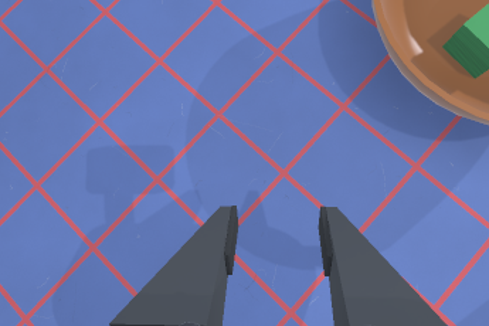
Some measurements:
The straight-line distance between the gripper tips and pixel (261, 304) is 10 cm.
